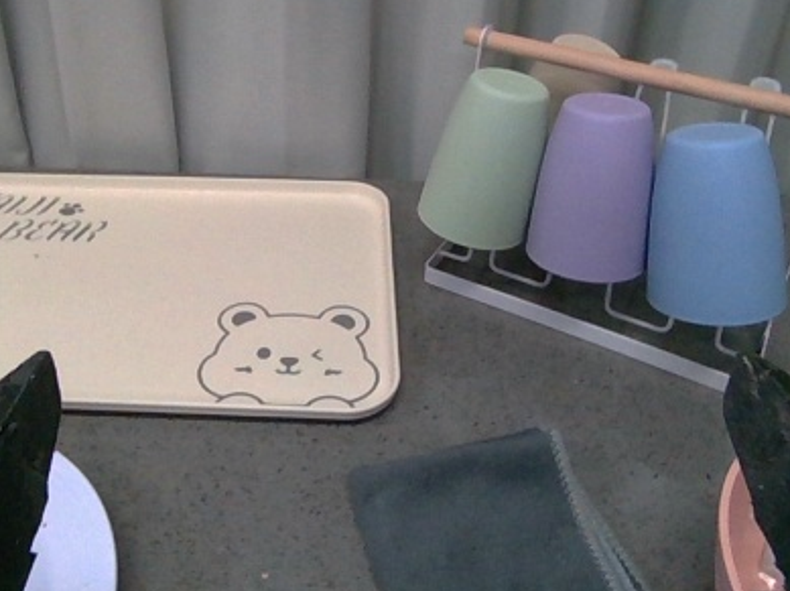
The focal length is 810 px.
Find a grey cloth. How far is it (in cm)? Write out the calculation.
Location: (492, 547)
Edges: (379, 590), (615, 537)
Apparent span = √((615 - 379)² + (590 - 537)²) = 242 px
Physical span ≈ 12.2 cm
Depth = focal length · physical span / apparent span = 810 · 12.2 / 242 = 40.8 cm
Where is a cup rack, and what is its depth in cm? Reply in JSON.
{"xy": [691, 80], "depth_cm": 51.0}
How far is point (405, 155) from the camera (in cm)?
75.4
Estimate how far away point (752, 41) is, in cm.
66.3
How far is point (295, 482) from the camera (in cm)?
44.4
